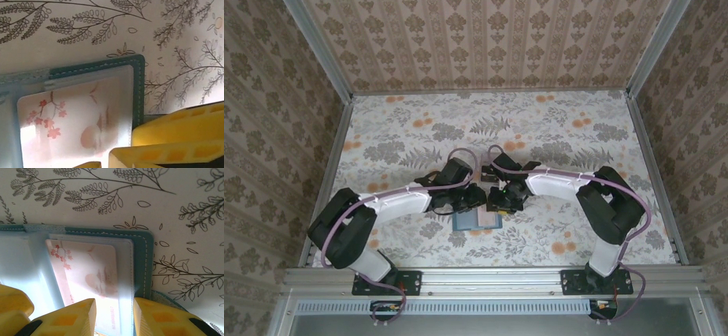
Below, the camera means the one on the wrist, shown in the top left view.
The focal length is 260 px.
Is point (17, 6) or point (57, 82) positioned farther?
point (57, 82)

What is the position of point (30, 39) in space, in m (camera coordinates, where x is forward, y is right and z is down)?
(0.108, -0.035, -0.019)

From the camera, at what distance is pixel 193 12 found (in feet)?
0.557

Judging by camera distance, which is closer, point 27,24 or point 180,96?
point 27,24

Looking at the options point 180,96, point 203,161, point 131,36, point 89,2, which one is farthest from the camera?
point 180,96

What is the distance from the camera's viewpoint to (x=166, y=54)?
0.164 meters

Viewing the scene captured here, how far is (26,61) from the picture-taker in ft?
0.361

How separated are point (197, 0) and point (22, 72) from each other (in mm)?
123

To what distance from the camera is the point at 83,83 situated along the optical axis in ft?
0.429

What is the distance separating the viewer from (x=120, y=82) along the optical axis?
0.146 metres

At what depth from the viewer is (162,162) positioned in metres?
0.098

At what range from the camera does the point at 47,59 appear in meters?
0.116

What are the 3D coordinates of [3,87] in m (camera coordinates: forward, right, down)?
(0.107, -0.045, 0.001)

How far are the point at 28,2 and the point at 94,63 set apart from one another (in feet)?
0.142

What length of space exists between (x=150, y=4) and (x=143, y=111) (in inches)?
2.56

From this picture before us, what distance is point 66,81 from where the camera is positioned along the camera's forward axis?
124mm

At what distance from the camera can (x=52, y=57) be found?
0.117 m

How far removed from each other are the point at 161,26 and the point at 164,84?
0.039 meters

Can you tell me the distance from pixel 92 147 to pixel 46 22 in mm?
74

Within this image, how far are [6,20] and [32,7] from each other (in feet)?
0.040

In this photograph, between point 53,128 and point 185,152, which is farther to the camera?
point 53,128

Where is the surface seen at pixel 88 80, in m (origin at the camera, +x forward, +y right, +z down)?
(0.132, -0.012, -0.002)

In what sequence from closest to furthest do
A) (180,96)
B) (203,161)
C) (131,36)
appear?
(203,161)
(131,36)
(180,96)
